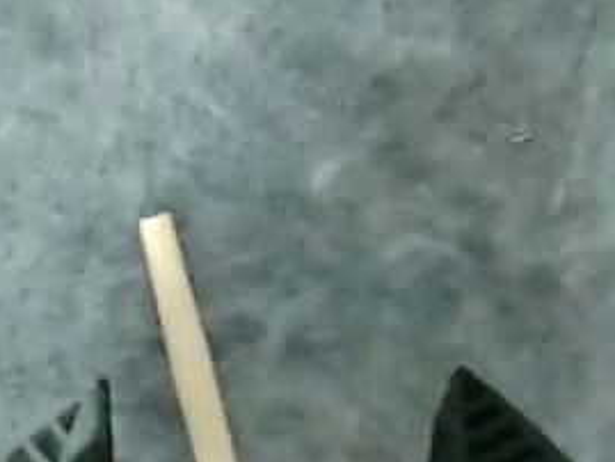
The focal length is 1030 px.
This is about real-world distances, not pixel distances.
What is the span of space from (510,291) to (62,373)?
0.214 ft

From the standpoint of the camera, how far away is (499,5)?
14.7 cm

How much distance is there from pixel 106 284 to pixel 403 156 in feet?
0.148

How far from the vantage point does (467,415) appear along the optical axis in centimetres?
12.1

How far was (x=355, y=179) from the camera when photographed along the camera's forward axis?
14.5 centimetres

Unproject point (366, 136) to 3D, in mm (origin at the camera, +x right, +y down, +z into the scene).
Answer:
(8, -13, 145)

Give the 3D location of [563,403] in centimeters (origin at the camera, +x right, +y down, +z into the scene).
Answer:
(3.8, 2.6, 15.5)

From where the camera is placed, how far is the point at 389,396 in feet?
0.491

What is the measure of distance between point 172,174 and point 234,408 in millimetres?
34

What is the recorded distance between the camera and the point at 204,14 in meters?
0.137

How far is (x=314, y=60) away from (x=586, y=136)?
1.62 inches

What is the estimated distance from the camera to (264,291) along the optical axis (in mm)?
144

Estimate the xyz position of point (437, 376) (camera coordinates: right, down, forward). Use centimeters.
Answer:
(1.9, 2.1, 15.1)

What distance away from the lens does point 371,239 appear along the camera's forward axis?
14.7 cm

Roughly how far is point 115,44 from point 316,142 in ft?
0.099

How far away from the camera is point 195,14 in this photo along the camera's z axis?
137mm

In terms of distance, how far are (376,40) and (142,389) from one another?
5.8cm

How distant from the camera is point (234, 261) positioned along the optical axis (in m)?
0.142
